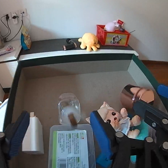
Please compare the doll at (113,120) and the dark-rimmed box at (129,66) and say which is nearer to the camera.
The doll is closer to the camera.
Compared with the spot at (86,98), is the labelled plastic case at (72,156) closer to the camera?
yes
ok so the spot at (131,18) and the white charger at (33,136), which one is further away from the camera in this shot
Looks like the spot at (131,18).
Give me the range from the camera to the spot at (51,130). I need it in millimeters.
134 millimeters or so.
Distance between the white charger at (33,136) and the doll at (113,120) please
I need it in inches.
That's roughly 4.4 inches.
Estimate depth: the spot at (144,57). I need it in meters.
Its depth is about 1.619 meters.
